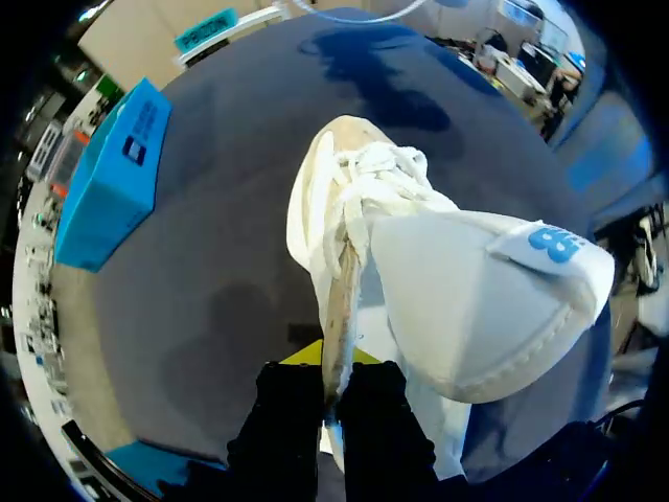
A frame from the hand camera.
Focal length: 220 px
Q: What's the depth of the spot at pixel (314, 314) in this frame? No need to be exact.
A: 0.20 m
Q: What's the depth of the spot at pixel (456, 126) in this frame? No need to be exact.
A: 0.22 m
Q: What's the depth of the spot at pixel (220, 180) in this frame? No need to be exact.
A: 0.26 m
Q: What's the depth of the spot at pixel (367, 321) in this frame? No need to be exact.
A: 0.17 m
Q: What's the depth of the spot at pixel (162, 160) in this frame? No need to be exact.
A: 0.31 m
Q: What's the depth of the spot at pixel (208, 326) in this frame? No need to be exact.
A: 0.22 m
